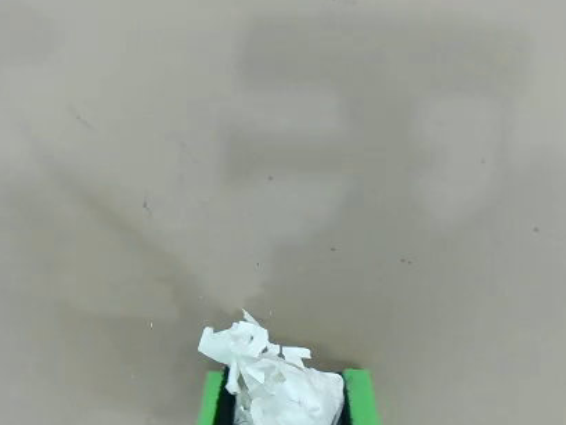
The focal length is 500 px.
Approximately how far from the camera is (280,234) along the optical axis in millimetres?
145

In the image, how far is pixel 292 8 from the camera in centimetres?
13.3

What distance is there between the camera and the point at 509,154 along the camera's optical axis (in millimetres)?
133

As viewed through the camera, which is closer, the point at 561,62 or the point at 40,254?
the point at 561,62

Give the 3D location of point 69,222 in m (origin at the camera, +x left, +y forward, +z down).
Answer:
(0.068, 0.152, 0.002)

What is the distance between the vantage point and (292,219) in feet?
0.47

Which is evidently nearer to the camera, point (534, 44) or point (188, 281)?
point (534, 44)

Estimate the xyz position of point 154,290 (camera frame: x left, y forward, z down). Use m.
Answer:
(0.040, 0.152, 0.024)

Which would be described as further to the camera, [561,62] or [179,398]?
[179,398]

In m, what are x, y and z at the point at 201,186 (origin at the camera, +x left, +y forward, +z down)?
(0.024, 0.145, -0.008)

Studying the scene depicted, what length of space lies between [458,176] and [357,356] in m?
0.06

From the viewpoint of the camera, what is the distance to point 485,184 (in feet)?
0.44

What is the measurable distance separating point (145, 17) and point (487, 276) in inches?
4.97

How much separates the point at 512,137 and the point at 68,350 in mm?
159

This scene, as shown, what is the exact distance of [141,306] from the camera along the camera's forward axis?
0.15 m

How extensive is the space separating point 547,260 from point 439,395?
0.05 metres

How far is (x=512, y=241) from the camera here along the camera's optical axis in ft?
0.45

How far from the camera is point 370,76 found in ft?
0.44

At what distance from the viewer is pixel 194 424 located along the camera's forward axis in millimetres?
159

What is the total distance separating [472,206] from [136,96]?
10.3 centimetres

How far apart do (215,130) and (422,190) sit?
2.39 inches
